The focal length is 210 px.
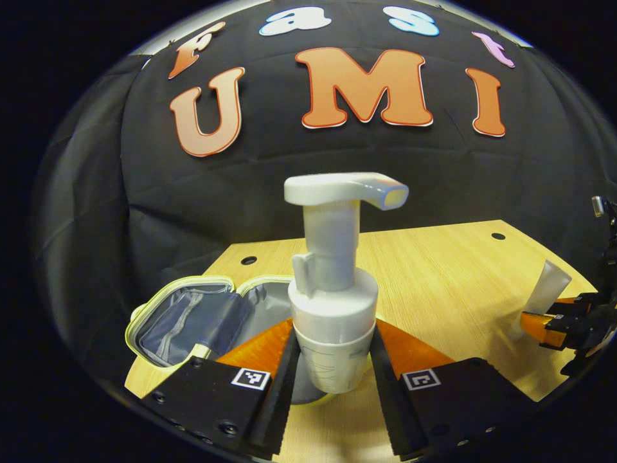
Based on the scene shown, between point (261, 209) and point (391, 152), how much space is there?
1.473ft

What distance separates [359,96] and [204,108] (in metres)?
0.474

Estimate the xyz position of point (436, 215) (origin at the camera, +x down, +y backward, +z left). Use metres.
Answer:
(-0.063, -0.585, -0.420)

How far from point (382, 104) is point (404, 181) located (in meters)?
0.270

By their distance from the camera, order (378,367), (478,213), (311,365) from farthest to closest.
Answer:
(478,213) → (311,365) → (378,367)

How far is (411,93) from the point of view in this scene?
15.67 inches

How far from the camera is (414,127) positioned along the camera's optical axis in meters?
0.465

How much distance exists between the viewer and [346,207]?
0.079 meters

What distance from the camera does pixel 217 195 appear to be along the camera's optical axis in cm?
64.9

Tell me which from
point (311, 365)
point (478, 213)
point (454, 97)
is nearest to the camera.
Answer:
point (311, 365)

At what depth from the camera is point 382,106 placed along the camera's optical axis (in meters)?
0.439

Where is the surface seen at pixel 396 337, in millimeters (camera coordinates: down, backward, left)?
(75, -104, -53)

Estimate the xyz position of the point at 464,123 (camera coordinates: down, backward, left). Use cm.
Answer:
(-39.8, -41.5, -47.0)

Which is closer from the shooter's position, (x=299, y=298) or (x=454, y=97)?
(x=299, y=298)

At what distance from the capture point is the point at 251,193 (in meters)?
0.634

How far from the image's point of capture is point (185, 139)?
53.9cm

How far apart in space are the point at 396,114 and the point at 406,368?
0.613 metres

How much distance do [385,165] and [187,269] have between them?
0.887m

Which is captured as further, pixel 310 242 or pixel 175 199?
pixel 175 199

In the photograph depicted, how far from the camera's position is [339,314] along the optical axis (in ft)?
0.283

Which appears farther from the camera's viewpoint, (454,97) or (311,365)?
(454,97)

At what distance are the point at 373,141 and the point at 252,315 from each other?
0.582 meters

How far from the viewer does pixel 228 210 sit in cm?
67.6
